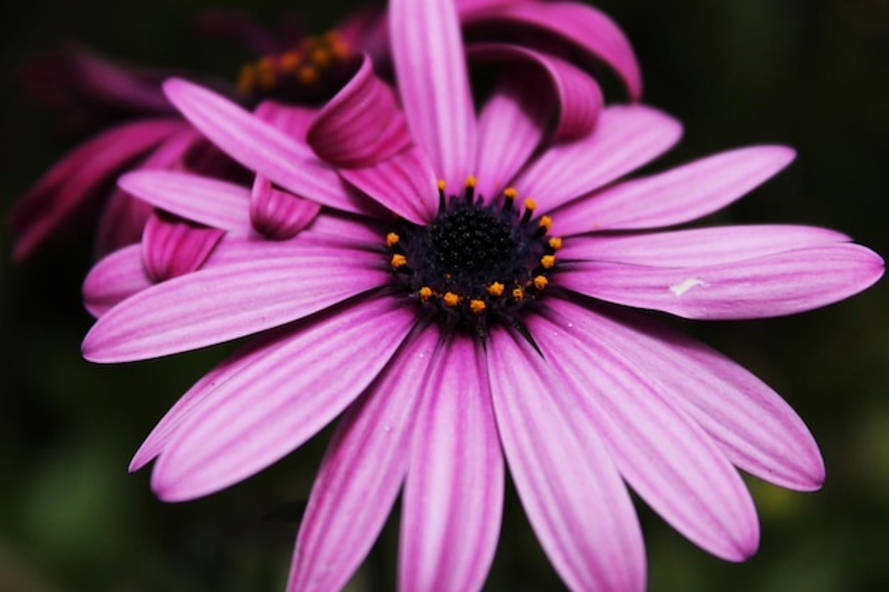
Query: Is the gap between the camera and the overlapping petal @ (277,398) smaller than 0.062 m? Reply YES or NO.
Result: NO.
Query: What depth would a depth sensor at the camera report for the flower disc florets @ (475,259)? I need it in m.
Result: 0.146 m.
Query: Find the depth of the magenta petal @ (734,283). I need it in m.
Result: 0.134 m.
